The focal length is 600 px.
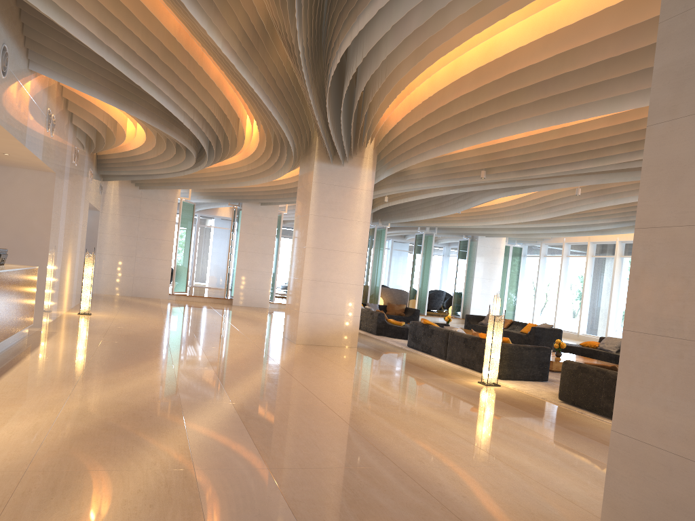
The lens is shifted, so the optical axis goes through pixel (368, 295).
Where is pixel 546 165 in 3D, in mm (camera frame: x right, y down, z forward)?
(2979, -2170, 10090)

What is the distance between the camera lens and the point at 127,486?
11.9ft

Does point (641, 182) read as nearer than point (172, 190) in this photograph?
Yes

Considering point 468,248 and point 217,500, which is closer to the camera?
point 217,500

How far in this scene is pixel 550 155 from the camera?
32.1 feet

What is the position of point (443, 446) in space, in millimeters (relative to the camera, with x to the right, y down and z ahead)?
(663, 1331, 5308)

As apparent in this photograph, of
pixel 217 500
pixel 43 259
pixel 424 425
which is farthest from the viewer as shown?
pixel 43 259

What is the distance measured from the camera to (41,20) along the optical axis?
6.81 metres

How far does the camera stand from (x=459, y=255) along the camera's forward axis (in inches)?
972

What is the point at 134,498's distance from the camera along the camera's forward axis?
346cm

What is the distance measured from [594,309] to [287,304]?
12754 mm

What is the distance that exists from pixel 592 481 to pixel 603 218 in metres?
12.3

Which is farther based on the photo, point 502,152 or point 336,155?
point 336,155

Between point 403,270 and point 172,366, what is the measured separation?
23.7 m

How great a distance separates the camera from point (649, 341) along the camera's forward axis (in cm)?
350

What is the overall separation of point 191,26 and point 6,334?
4.41m

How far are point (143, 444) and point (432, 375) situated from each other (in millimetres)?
5611

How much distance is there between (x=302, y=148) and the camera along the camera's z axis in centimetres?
1256

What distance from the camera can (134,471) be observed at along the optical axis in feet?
12.8

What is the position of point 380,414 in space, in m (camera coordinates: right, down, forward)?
(0.13, 1.25, 6.27)

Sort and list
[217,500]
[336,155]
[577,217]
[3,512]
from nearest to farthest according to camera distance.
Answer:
[3,512] → [217,500] → [336,155] → [577,217]

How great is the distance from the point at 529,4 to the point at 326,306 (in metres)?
7.15

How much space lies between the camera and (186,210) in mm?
20529
